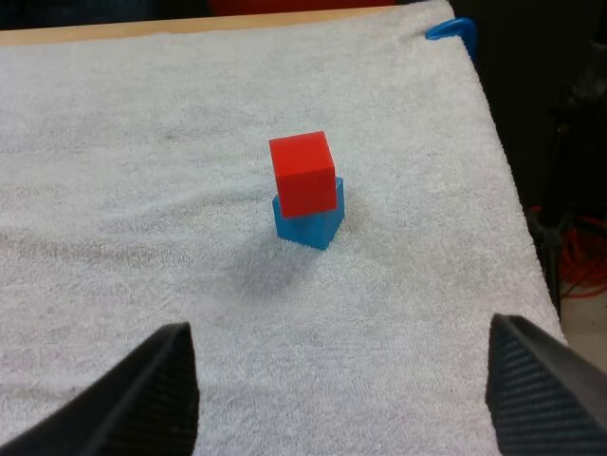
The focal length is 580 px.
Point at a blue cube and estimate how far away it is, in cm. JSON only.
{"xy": [315, 230], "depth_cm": 42.2}
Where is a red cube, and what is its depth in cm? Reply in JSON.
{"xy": [302, 161], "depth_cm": 38.5}
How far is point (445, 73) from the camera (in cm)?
58.5
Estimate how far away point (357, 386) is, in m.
0.354
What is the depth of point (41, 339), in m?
0.392
